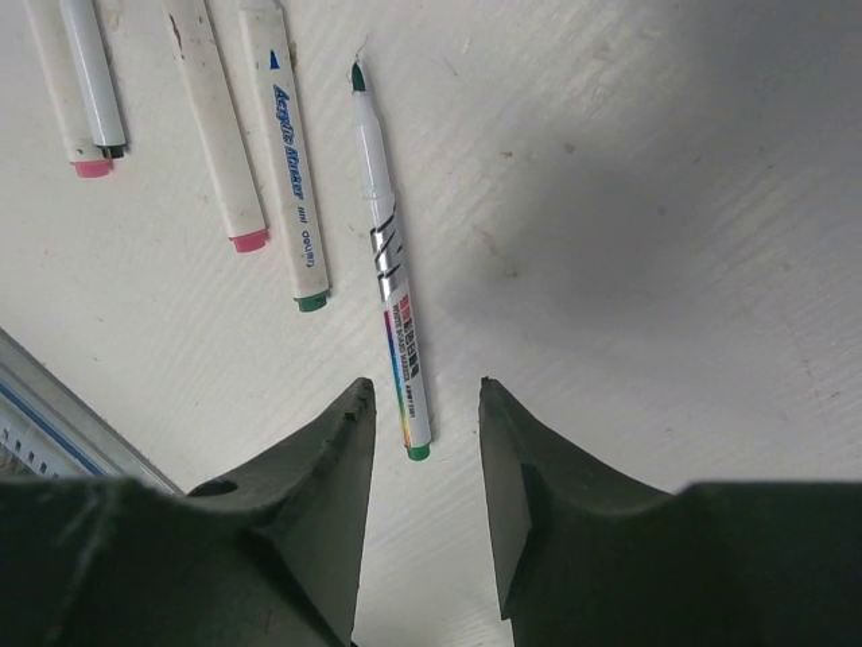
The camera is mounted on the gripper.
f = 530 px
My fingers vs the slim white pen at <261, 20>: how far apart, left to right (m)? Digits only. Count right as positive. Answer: -0.046
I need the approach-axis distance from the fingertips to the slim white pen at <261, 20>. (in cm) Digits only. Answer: 7.6
